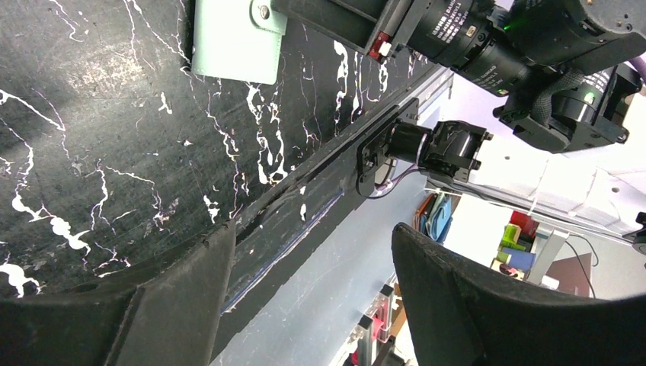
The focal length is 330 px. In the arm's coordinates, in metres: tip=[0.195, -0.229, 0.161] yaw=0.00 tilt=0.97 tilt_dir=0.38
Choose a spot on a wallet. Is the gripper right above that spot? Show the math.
Wallet: pixel (228, 41)
Where the gripper would land: (139, 142)
Error right in the image ≈ 0.075 m
Error up in the image ≈ 0.056 m
Image right, in the arm's axes = (cos(yaw), sin(yaw)) = (cos(0.00), sin(0.00)) = (1.000, 0.000)
Image up, in the arm's axes = (-sin(yaw), cos(yaw)) = (0.000, 1.000)
Move = error right × image right + error up × image up = 0.075 × (1.000, 0.000) + 0.056 × (0.000, 1.000) = (0.075, 0.056) m
Target = tip + move = (0.195, -0.229) + (0.075, 0.056) = (0.270, -0.173) m
Length of the move = √(0.075² + 0.056²) = 0.094 m
Lined up (within 0.02 m)? 0.094 ≥ 0.02, so no
